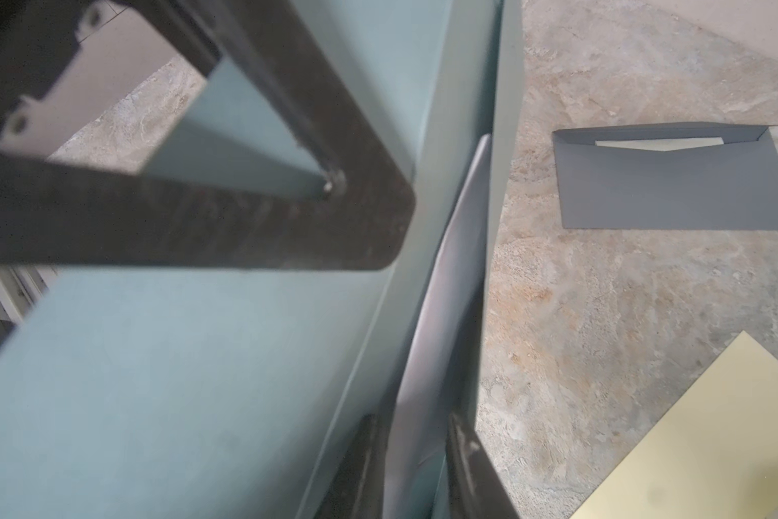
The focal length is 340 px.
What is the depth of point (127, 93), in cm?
45.8
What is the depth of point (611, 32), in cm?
43.0
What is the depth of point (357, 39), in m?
0.07
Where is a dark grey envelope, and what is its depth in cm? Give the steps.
Pixel: (720, 186)
Opposite edges: (677, 229), (678, 122)
Span in the image = √((678 - 677)² + (229 - 122)²) = 107 px
Real span ≈ 11.5 cm
Distance from the camera = focal length · real span / span in the image = 340 · 11.5 / 107 = 36.5 cm
